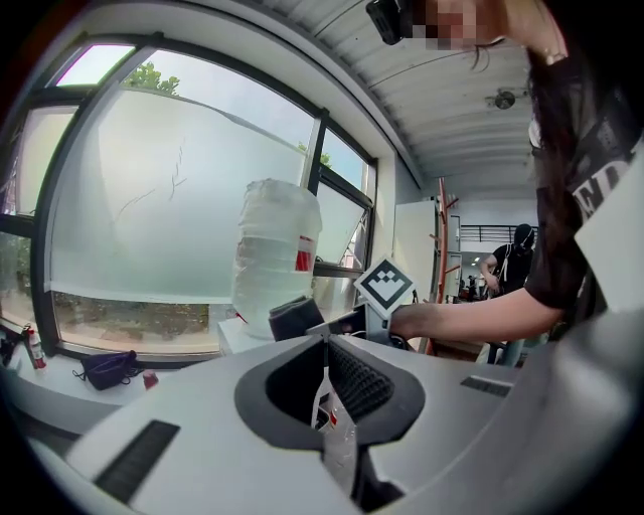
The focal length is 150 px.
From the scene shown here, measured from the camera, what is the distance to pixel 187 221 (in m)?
0.666

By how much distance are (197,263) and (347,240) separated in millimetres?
1281

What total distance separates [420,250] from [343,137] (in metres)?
1.438

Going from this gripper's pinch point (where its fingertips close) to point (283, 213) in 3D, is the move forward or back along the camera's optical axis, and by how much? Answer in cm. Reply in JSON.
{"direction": "forward", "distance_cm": 28.8}

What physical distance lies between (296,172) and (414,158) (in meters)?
1.851

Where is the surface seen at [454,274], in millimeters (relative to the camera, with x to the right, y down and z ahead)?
(1311, 148, 1261)

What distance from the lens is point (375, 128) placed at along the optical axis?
126.4cm

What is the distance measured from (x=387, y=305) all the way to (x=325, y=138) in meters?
1.668

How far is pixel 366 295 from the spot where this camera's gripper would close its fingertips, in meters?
0.099

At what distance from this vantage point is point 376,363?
6.5 centimetres

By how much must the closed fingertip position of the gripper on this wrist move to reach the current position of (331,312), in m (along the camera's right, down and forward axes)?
(0.066, 0.500, 1.429)

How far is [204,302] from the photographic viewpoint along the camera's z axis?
2.473 feet

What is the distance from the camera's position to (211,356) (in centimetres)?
73.3

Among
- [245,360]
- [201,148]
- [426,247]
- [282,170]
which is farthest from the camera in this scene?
[426,247]

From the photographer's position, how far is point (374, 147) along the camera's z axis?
1.547m

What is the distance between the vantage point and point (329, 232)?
1.357 meters

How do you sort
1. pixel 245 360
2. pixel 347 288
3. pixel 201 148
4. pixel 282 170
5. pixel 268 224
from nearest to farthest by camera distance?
1. pixel 245 360
2. pixel 268 224
3. pixel 201 148
4. pixel 282 170
5. pixel 347 288

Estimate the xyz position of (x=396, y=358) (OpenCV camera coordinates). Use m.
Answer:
(0.039, 0.053, 0.068)

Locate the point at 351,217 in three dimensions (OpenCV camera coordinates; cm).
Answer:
(28.6, -44.0, 155.4)

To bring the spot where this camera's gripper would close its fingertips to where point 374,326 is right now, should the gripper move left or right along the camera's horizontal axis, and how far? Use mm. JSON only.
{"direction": "right", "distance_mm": 55}

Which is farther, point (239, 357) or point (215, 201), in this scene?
point (215, 201)

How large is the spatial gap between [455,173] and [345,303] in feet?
8.882

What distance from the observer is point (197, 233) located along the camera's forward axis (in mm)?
709

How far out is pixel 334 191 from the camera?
1.357 meters

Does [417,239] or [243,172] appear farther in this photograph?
[417,239]

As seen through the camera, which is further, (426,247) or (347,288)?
(347,288)

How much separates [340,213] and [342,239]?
0.257 m
